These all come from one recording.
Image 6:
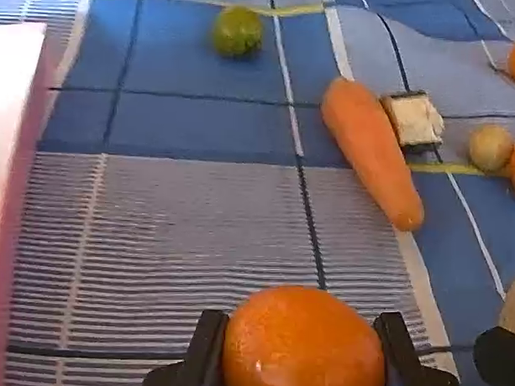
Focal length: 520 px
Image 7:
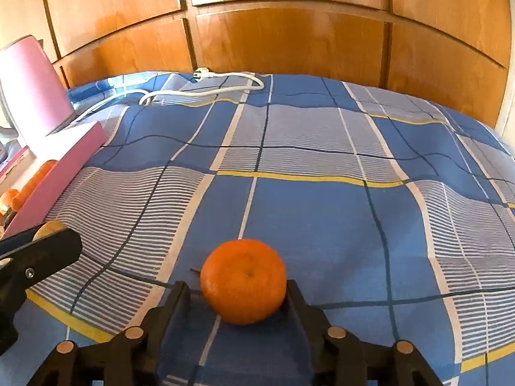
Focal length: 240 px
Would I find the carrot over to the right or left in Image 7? Left.
